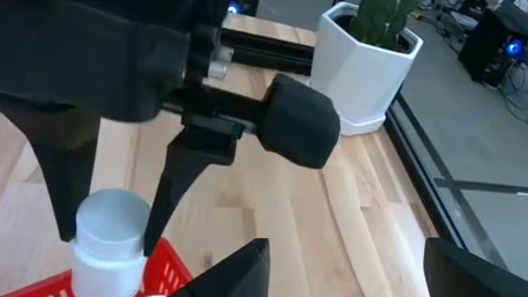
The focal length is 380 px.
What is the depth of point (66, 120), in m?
0.16
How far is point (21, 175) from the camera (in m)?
0.34
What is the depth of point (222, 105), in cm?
17.8
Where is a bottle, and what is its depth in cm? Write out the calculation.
Position in the image: (112, 213)
Edge pixels: (71, 246), (142, 251)
Size in pixels = √((142 − 71)² + (251 − 246)²) = 71 px
Physical size ≈ 3.6 cm
Depth = focal length × physical size ÷ size in pixels = 380 × 3.6 ÷ 71 = 19.3 cm
